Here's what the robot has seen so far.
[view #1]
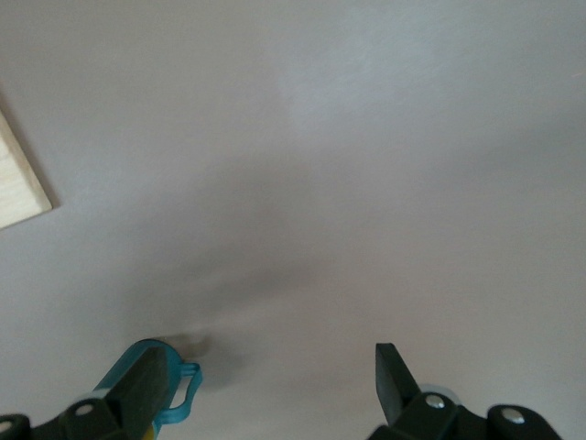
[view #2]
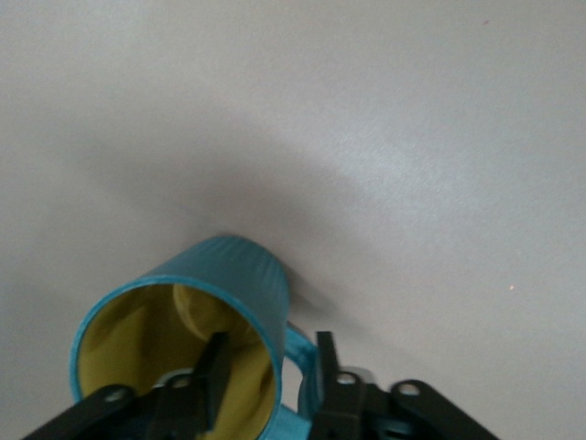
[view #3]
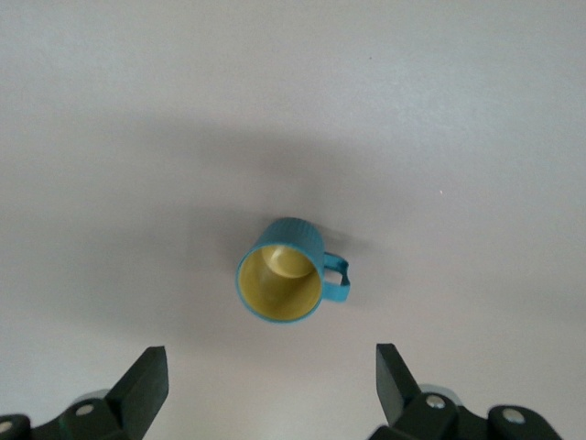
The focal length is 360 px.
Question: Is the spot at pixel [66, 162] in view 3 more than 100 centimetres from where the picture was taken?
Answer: no

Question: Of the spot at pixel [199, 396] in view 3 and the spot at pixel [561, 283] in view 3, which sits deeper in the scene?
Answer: the spot at pixel [199, 396] in view 3

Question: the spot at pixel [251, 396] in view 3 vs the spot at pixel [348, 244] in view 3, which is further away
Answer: the spot at pixel [251, 396] in view 3

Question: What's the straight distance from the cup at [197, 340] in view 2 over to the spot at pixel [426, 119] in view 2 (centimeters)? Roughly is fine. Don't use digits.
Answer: nineteen centimetres

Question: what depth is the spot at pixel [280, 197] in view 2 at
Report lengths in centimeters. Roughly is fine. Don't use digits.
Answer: twenty-one centimetres

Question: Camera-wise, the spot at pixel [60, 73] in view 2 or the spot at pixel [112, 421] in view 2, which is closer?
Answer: the spot at pixel [112, 421] in view 2

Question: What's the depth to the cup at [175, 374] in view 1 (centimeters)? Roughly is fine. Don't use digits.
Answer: forty-one centimetres

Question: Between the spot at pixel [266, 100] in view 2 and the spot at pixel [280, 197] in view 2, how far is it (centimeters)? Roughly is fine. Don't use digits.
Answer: six centimetres

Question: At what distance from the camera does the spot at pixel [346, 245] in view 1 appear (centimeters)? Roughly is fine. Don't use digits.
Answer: thirty-eight centimetres

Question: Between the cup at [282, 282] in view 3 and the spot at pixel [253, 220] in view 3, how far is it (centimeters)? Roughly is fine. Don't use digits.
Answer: eight centimetres

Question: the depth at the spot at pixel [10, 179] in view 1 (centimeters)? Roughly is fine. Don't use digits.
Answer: thirty-seven centimetres

